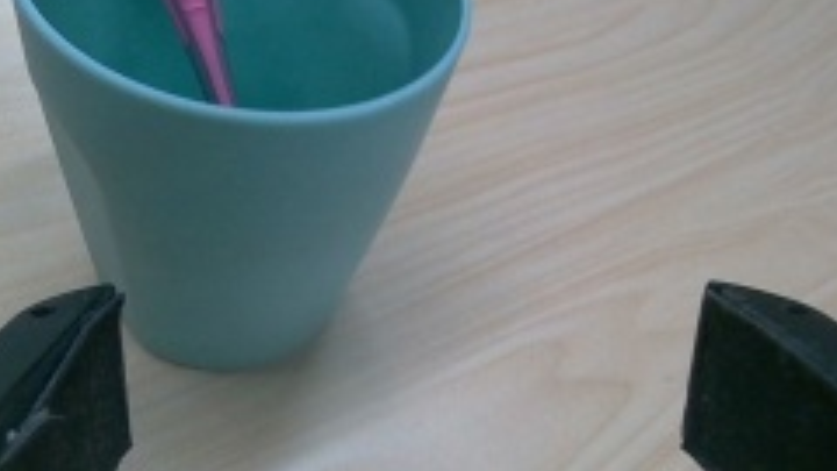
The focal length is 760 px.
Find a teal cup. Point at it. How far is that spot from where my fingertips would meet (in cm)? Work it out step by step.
Where the fingertips would meet: at (399, 329), depth ≈ 11.4 cm
Teal cup: at (235, 200), depth ≈ 13.5 cm
Forward = object depth - fingertip depth = 13.5 - 11.4 = 2.1 cm
Right of the fingertips ≈ -2.7 cm
Down from the fingertips ≈ -2.2 cm
Total distance = √(forward² + right² + down²) = √(2.1² + (-2.7)² + (-2.2)²) = 4.1 cm
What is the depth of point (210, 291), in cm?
16.5
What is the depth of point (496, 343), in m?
0.227
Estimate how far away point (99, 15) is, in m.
0.171
